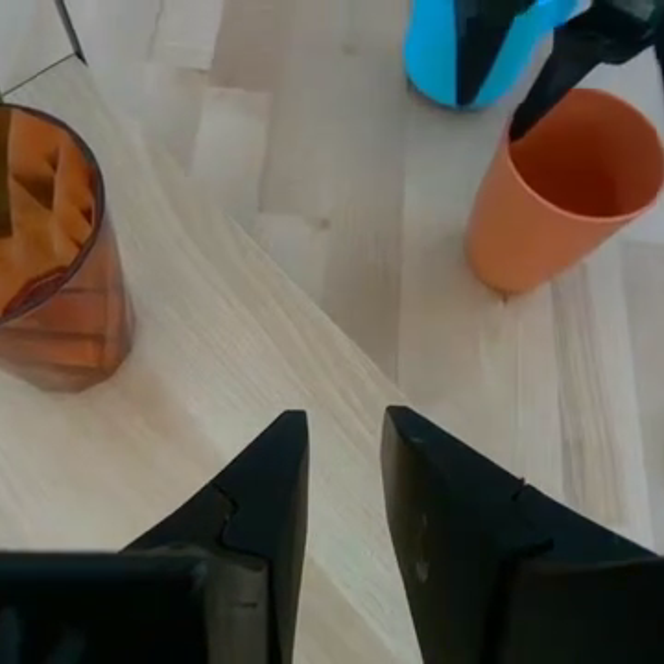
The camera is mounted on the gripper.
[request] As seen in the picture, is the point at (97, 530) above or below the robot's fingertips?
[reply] below
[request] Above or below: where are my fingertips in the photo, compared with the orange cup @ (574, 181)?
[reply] below
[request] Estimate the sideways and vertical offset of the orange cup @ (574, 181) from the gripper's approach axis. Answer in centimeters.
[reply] right: 15.3 centimeters, up: 2.5 centimeters
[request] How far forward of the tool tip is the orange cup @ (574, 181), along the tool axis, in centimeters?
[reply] 24.4 centimeters
